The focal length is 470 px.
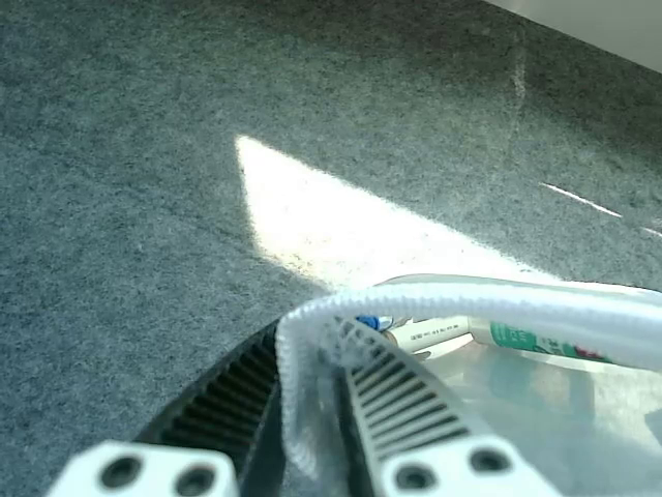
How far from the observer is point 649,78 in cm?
33.4

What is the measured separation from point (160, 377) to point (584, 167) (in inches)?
11.07

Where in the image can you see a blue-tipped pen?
(372, 324)

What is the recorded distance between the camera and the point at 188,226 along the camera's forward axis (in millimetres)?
260

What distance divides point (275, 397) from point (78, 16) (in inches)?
12.29

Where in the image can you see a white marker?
(429, 333)

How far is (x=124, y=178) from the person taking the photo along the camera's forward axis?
0.267 meters

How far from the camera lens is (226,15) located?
317 millimetres

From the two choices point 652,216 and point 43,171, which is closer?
point 43,171

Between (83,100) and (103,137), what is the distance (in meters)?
0.029

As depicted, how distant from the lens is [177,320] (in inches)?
9.49

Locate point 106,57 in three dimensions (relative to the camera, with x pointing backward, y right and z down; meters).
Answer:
(-0.294, -0.140, -0.119)

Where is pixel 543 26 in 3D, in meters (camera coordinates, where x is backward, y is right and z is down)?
(-0.342, 0.156, -0.162)

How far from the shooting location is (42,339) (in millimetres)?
231

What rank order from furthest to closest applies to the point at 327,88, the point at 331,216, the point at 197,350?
the point at 327,88
the point at 331,216
the point at 197,350

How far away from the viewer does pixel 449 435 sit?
0.272ft

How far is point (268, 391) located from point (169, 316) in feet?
0.514

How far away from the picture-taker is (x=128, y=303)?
0.242 m

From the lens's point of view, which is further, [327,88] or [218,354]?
[327,88]
